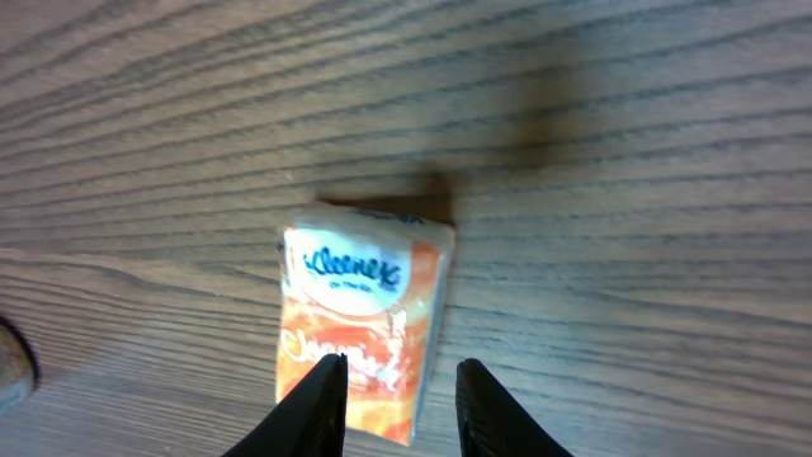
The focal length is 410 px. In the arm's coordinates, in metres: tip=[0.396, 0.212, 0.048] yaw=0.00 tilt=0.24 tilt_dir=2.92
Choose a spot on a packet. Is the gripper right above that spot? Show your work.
Packet: pixel (368, 258)
Spot straight below the gripper: (424, 314)
Offset right in the picture ~ -0.015 m
Offset up in the picture ~ 0.017 m
Picture right, in the arm's axes = (cos(yaw), sin(yaw)) = (cos(0.00), sin(0.00)) = (1.000, 0.000)
Picture up, in the arm's axes = (-sin(yaw), cos(yaw)) = (0.000, 1.000)
Move = offset right * picture right + offset up * picture up = -0.015 * (1.000, 0.000) + 0.017 * (0.000, 1.000) = (-0.015, 0.017) m
Target = tip + move = (0.396, 0.212) + (-0.015, 0.017) = (0.381, 0.229) m
Distance to move = sqrt((-0.015)**2 + 0.017**2) = 0.023 m
Lined up (within 0.02 m)? 0.023 >= 0.02, so no
